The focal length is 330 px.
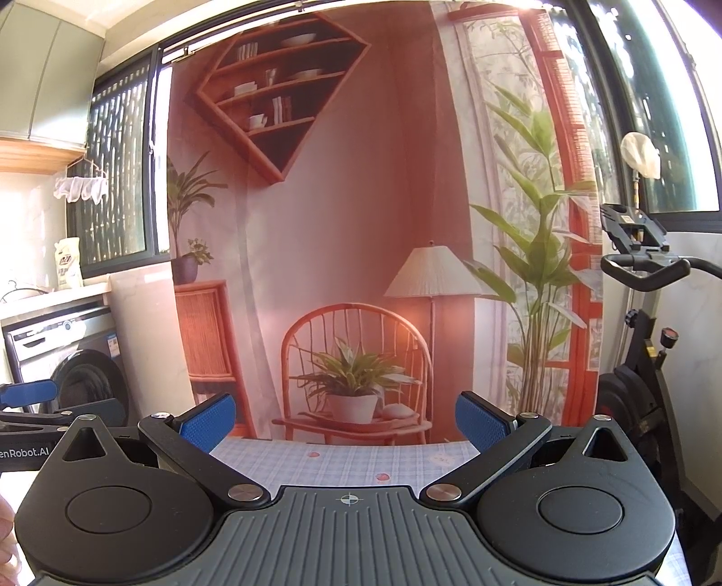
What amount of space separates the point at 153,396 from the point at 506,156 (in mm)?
1783

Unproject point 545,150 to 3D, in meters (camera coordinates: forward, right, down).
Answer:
(0.698, 0.533, -0.433)

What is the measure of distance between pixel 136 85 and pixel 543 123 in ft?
7.263

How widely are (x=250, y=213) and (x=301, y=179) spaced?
0.172 metres

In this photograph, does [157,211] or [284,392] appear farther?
[157,211]

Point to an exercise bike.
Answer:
(645,316)

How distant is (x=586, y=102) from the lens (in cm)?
100.6

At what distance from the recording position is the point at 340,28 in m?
0.731

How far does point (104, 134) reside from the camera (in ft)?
5.115

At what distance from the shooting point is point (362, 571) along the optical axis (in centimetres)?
3.8

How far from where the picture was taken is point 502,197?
74.6 cm

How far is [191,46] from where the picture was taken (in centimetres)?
131.6

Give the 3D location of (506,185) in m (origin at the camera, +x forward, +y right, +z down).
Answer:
(0.738, 0.410, -0.326)

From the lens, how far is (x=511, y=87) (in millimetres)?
682

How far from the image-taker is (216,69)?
0.827 meters

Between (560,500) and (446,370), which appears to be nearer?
(560,500)

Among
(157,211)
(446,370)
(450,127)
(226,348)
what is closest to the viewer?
(450,127)

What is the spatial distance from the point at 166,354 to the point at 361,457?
1126mm
